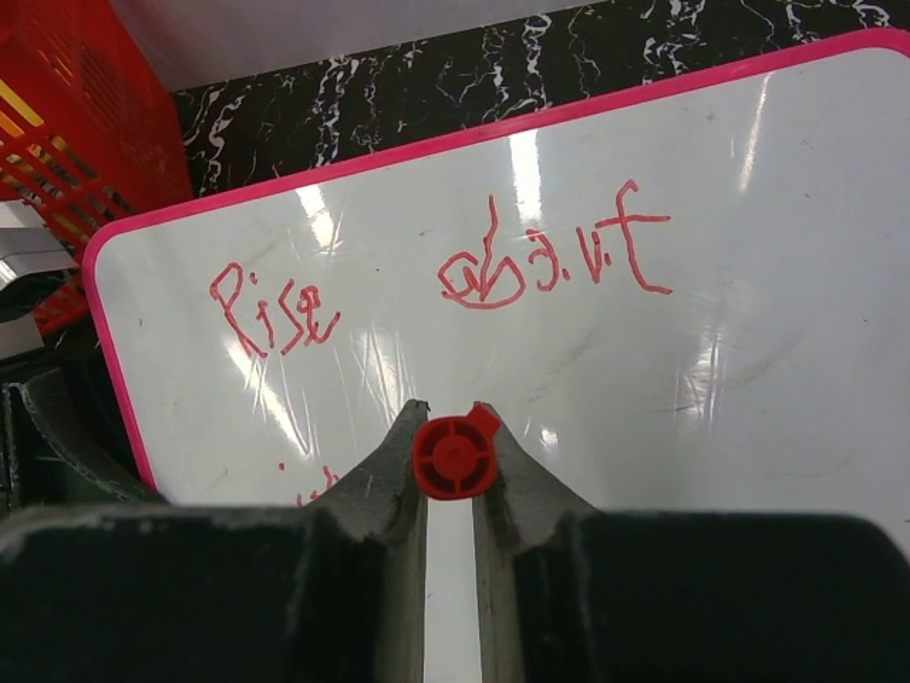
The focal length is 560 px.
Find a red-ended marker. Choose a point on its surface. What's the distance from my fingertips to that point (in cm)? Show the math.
Where the fingertips would meet: pixel (454, 420), depth ≈ 14.9 cm
Red-ended marker: pixel (452, 456), depth ≈ 9.6 cm
Forward = object depth - fingertip depth = 9.6 - 14.9 = -5.3 cm
Right of the fingertips ≈ 0.0 cm
Down from the fingertips ≈ -0.1 cm
Total distance = √(forward² + right² + down²) = √((-5.3)² + 0.0² + (-0.1)²) = 5.3 cm
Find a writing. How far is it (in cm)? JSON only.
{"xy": [488, 285], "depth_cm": 22.8}
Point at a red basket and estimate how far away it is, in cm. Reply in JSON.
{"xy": [90, 131], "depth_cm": 38.3}
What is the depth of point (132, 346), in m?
0.26
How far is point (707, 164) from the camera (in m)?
0.20
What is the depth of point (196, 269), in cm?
24.8
